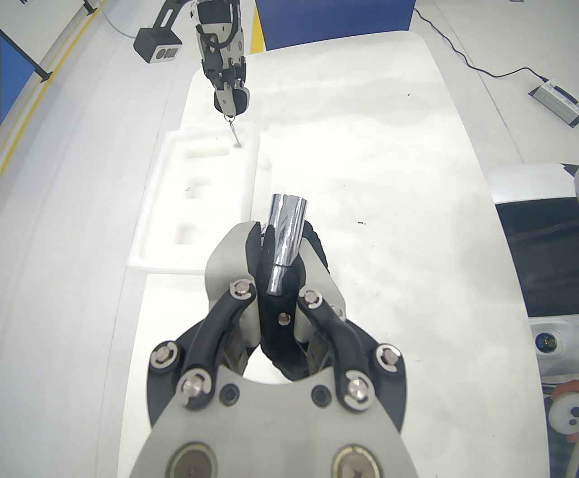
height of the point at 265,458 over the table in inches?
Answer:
Its height is 11.2 inches.
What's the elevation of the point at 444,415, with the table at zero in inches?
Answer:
It's 0.0 inches up.
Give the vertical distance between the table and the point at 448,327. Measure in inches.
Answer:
It's 0.0 inches up.
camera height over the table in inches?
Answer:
It's 13.5 inches up.
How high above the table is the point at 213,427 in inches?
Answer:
Its height is 11.1 inches.
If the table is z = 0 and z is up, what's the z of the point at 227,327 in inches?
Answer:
Its height is 10.4 inches.
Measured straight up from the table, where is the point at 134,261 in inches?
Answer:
Its height is 1.7 inches.
